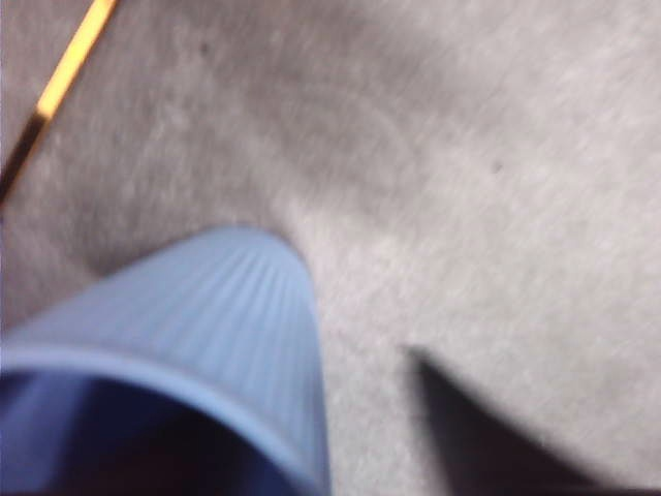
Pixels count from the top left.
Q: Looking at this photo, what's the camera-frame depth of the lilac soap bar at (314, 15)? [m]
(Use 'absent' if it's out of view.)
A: absent
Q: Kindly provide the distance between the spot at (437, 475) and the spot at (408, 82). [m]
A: 0.159 m.
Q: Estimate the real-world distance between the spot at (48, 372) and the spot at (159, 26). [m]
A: 0.110 m.
